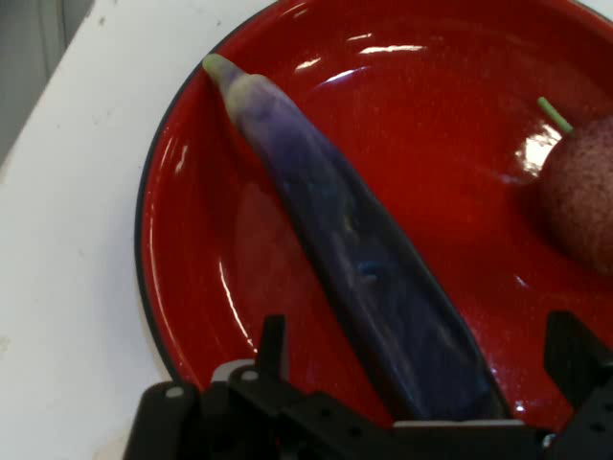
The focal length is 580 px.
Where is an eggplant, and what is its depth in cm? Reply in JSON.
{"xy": [334, 211], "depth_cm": 21.9}
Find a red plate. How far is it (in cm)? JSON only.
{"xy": [431, 114], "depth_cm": 28.3}
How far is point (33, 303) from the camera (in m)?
0.266
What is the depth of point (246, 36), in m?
0.268
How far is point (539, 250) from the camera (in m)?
0.258
